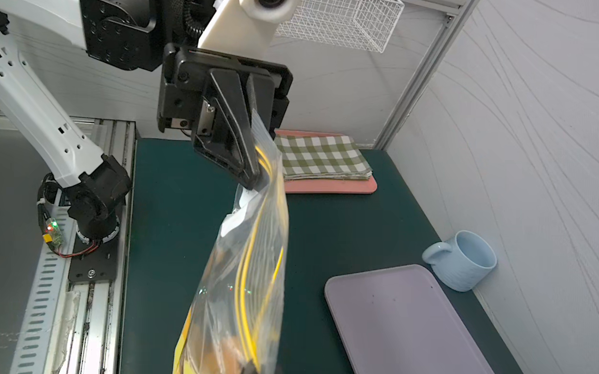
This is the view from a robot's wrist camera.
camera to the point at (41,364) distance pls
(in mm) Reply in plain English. Close to 395mm.
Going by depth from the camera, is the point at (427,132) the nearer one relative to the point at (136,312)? nope
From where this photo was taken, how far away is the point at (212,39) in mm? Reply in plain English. Approximately 250mm.
